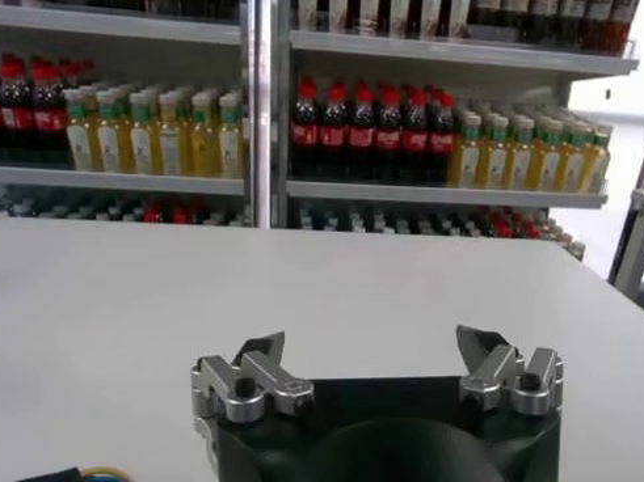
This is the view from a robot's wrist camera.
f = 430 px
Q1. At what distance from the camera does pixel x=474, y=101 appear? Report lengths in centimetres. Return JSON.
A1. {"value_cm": 134.3}

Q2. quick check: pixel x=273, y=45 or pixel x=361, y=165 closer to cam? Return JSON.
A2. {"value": "pixel x=273, y=45"}

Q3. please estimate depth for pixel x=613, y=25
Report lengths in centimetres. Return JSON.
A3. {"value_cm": 103.5}

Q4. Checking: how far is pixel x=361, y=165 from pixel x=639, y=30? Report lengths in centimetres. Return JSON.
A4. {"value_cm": 120.1}

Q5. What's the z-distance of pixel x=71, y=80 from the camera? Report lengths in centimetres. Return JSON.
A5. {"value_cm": 115.3}

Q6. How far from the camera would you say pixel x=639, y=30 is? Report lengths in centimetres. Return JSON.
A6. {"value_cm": 142.4}

